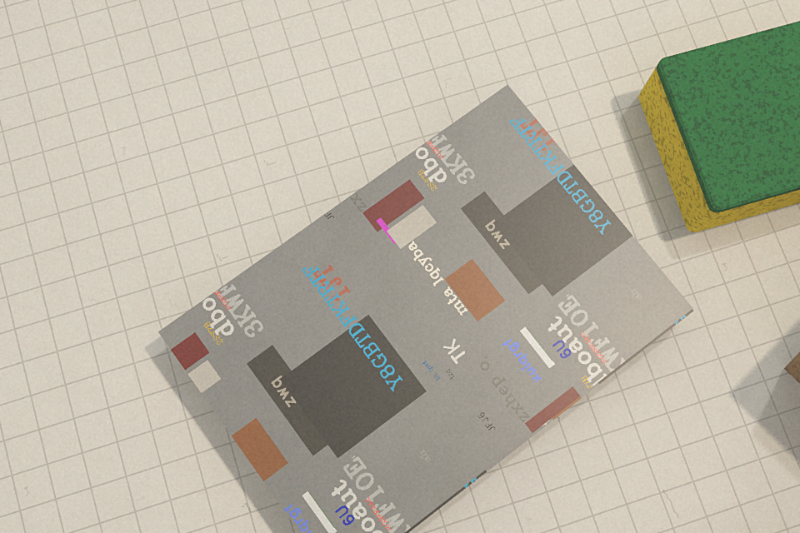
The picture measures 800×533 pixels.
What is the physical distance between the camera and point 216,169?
17.46 inches

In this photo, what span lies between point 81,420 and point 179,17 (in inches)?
7.31

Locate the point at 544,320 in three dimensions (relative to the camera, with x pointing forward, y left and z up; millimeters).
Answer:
(406, -58, -22)

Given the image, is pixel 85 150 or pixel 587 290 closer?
pixel 587 290

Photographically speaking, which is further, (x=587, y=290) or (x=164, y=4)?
(x=164, y=4)

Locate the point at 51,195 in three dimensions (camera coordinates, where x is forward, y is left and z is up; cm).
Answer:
(44.0, 15.3, 3.1)

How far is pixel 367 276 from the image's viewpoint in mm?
409

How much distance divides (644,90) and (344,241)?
0.492 feet

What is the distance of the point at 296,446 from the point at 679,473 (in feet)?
0.521

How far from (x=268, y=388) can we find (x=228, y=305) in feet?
0.124

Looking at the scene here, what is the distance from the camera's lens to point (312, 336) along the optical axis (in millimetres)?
403

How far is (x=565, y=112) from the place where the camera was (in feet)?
1.483

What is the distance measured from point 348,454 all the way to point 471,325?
0.232 ft

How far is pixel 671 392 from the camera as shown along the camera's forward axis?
0.423m

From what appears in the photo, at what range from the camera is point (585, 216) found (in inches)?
16.39

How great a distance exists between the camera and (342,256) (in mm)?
411

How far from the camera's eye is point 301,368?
0.400 metres

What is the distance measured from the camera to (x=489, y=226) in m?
0.415

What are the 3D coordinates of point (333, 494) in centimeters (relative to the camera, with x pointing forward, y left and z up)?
(38.9, 2.6, -8.8)

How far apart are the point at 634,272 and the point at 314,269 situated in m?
0.131
